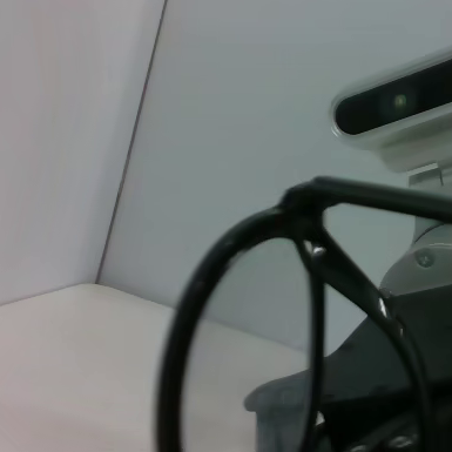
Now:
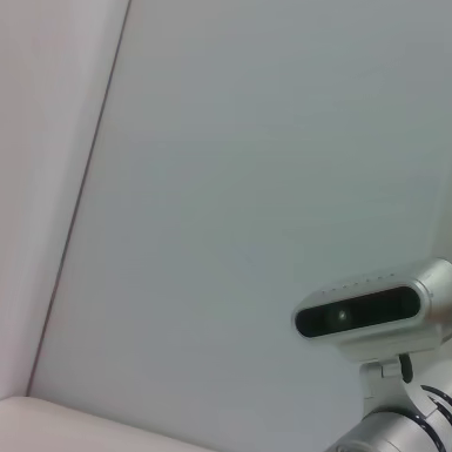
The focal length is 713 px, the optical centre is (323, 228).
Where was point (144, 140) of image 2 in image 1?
[208, 32]
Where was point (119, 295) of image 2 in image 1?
[183, 190]
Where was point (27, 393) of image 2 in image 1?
[96, 281]
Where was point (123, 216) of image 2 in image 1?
[187, 111]
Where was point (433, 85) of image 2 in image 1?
out of view
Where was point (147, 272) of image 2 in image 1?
[210, 168]
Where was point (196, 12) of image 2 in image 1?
out of view
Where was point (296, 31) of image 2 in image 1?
out of view
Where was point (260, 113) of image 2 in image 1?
[326, 4]
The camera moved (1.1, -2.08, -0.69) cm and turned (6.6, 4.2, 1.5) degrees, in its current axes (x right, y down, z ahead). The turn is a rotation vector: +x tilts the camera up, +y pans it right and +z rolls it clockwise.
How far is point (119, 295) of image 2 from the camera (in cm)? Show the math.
Match in image 1: (183, 190)
Lens distortion: small
With the camera's turn undone = (183, 190) rotated by (-6.6, -4.2, -1.5) degrees = (128, 277)
Parallax in y = 277 - 295 = -18 px
Pixels from centre = 277 - 228 = 49 px
Depth = (focal length * move down - pixels from centre * move ahead) / parallax = (713 * (-2.08) - 49 * (-0.69)) / (-18) = (-1483.04 - (-33.81)) / (-18) = -1449.23 / (-18) = 80.5 cm
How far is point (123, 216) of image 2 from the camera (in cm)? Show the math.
Match in image 1: (187, 111)
Lens distortion: small
With the camera's turn undone = (187, 111) rotated by (-6.6, -4.2, -1.5) degrees = (132, 197)
Parallax in y = 197 - 216 = -19 px
Pixels from centre = 197 - 228 = -31 px
Depth = (focal length * move down - pixels from centre * move ahead) / parallax = (713 * (-2.08) - (-31) * (-0.69)) / (-19) = (-1483.04 - 21.39) / (-19) = -1504.43 / (-19) = 79.2 cm
